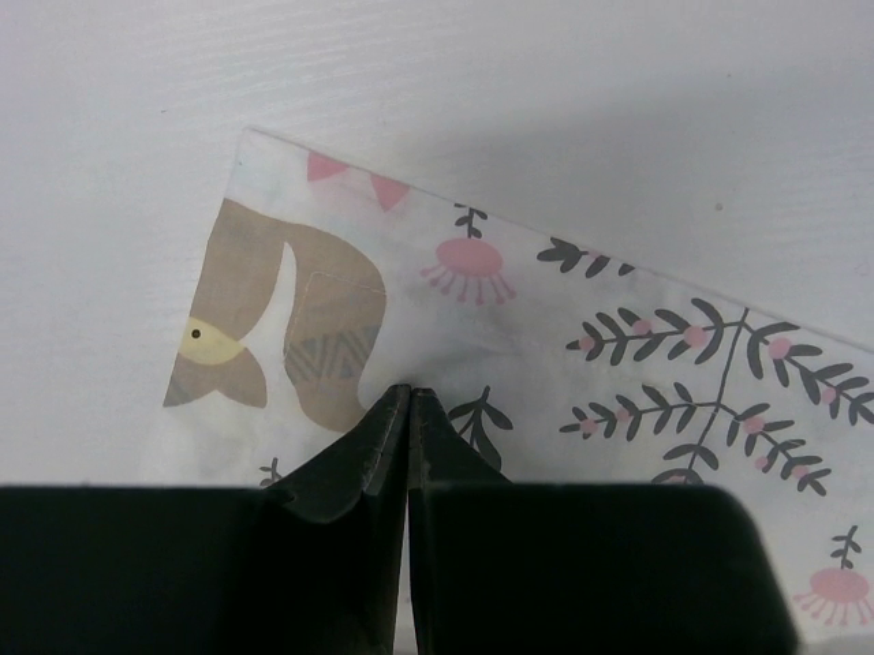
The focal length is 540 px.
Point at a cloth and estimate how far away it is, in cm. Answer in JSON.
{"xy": [581, 367], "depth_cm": 14.3}
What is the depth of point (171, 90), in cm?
13.7
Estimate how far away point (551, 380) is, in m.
0.14
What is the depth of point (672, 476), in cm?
14.6
